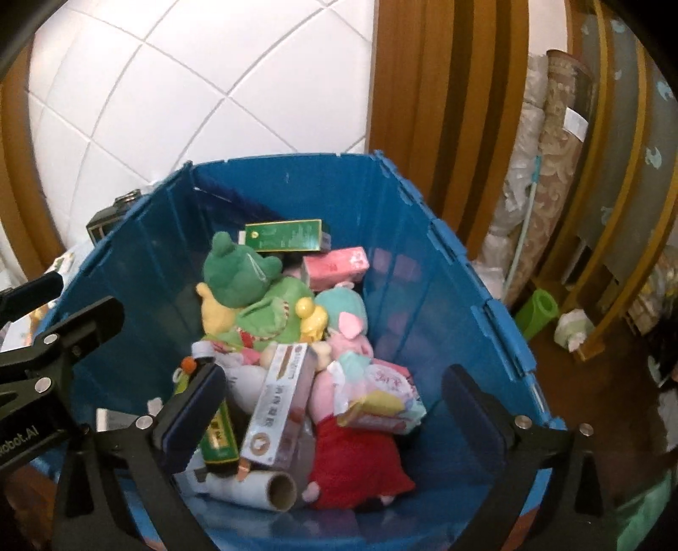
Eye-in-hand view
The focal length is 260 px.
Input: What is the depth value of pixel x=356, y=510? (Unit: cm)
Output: 17.3 centimetres
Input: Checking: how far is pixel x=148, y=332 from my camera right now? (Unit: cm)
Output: 29.4 centimetres
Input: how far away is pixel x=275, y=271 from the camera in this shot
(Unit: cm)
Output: 44.2 centimetres
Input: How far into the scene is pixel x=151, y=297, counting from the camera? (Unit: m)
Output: 0.310 metres
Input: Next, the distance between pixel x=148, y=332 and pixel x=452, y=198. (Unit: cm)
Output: 86.3 centimetres
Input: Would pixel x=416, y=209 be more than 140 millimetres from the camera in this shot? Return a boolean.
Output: True
